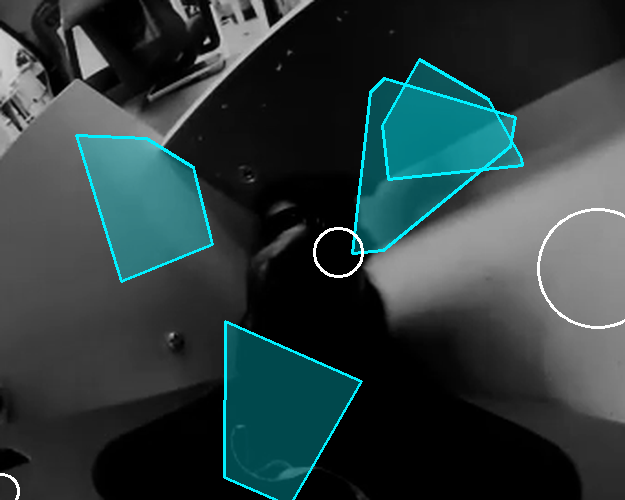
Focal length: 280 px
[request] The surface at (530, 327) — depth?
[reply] I'd say 7.8 cm.
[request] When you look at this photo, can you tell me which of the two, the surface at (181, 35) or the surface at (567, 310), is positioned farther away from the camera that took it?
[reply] Farther: the surface at (181, 35)
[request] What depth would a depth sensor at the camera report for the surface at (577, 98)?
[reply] 8.5 cm or so.
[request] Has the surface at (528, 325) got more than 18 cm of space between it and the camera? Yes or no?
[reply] No
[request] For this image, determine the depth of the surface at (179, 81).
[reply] It's 44.5 cm away.
